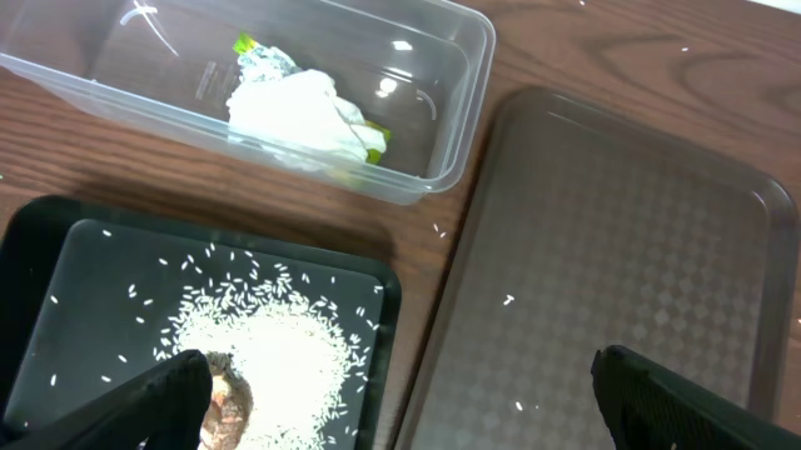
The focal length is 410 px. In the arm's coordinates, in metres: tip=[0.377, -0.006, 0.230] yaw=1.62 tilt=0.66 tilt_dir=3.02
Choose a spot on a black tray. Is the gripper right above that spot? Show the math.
Black tray: at (81, 249)
Where the gripper would land: (360, 323)
Offset right in the picture ~ -0.216 m
Offset up in the picture ~ 0.053 m
Picture right, in the arm's axes = (cos(yaw), sin(yaw)) = (cos(1.62), sin(1.62)) = (-0.049, 0.999)
Picture up, in the arm's axes = (-sin(yaw), cos(yaw)) = (-0.999, -0.049)
Move = offset right * picture right + offset up * picture up = -0.216 * (-0.049, 0.999) + 0.053 * (-0.999, -0.049) = (-0.042, -0.218) m
Target = tip + move = (0.377, -0.006) + (-0.042, -0.218) = (0.335, -0.224) m
Distance to move = sqrt((-0.042)**2 + (-0.218)**2) = 0.222 m
Lined up (within 0.02 m)? 0.222 >= 0.02, so no
